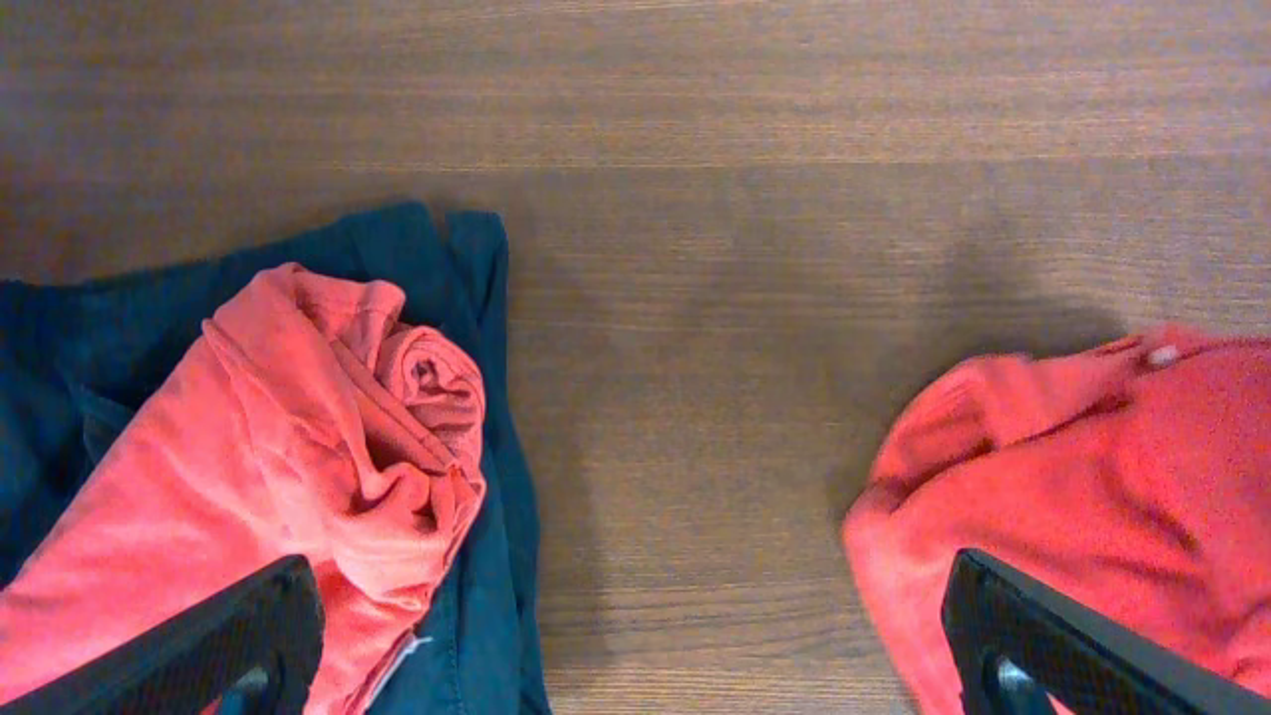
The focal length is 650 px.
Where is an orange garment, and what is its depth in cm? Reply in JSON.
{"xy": [298, 449], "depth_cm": 25.4}
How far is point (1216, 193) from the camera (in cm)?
37.2
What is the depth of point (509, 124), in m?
0.406
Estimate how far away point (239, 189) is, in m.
0.403
